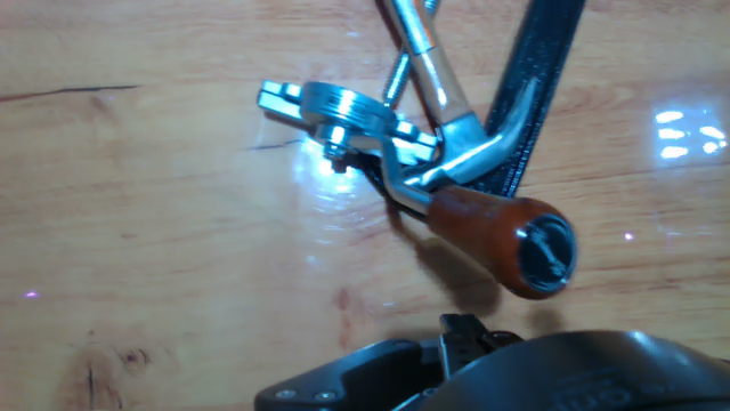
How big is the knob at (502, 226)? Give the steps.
True span ≈ 7.5 cm
Opposite edges: (450, 186), (569, 277)
Span in pixels = √((569 - 450)² + (277 - 186)²) = 150 px
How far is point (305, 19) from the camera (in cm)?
45.0
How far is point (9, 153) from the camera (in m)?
0.441
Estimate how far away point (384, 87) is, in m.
0.449
